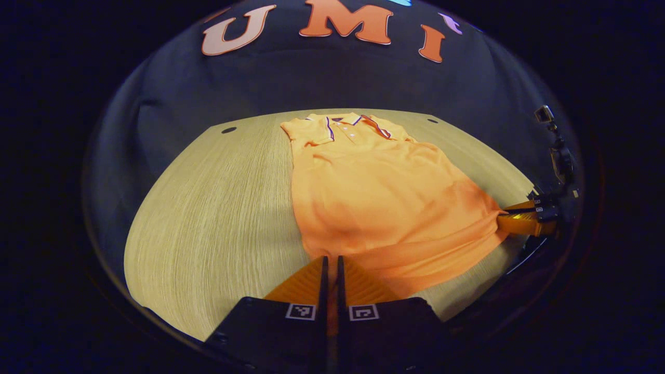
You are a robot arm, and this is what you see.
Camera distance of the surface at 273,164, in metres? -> The depth is 0.285 m.
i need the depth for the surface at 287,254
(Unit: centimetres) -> Approximately 15.6 cm.
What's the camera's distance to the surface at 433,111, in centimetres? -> That's 70.9 cm.
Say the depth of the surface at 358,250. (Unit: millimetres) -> It's roughly 157 mm from the lens.
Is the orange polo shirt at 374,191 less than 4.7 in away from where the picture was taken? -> no
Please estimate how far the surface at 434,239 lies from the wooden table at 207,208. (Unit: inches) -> Estimated: 12.3 in.
